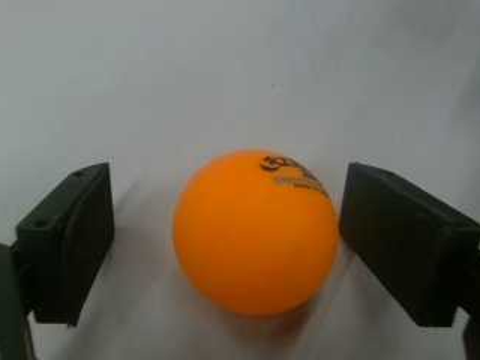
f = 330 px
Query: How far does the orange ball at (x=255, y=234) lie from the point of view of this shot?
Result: Around 6.4cm.
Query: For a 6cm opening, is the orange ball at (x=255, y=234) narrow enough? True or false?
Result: true
